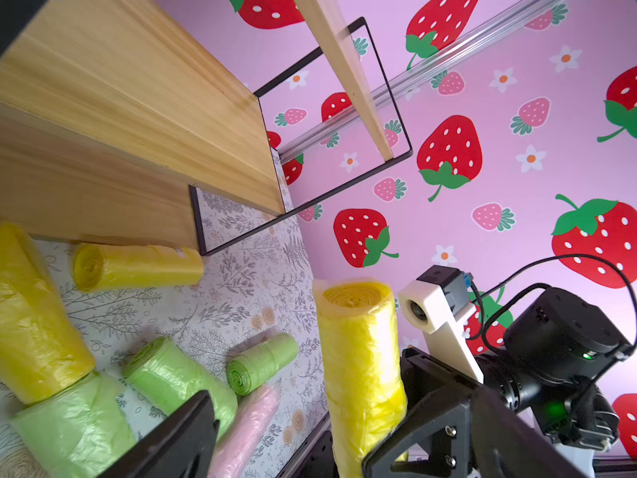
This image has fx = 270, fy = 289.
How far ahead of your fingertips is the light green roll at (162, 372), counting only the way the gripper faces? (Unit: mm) 143
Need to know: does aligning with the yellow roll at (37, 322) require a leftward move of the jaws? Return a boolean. True
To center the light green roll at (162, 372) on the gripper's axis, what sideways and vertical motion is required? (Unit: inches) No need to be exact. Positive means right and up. [-8, -6]
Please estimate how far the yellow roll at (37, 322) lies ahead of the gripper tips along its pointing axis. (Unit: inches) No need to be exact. 4
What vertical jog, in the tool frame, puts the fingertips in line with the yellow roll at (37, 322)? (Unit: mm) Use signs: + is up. -60
